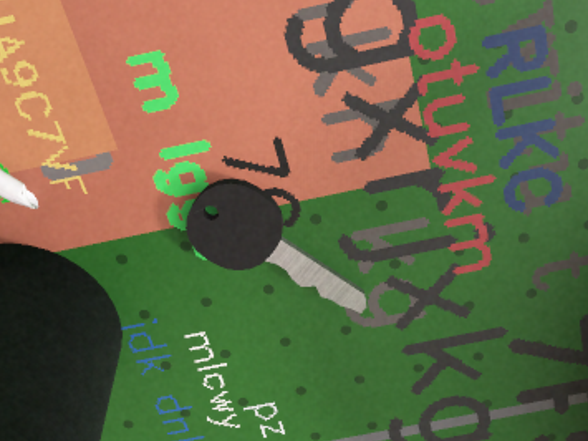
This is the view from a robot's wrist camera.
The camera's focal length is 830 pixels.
How much distance lies between the surface at x=43, y=277 and the key at x=259, y=239, point to point, in millimetres? Just the number.
=> 54
Give the depth of the surface at x=259, y=120 relative to the camera. (Unit: millimetres) Just the number.
=> 209
how about the key at x=259, y=239, is it farther than 500 millimetres from the camera
Yes or no?
=> no
I need to know: is the surface at x=133, y=320 nearer the camera than the surface at x=178, y=70 is? Yes or no?
=> no
Estimate the camera's range to the surface at x=43, y=277. (Unit: millimetres) Just the number.
=> 215
The surface at x=416, y=277 closer than 420 millimetres to the lens? Yes or no?
=> yes
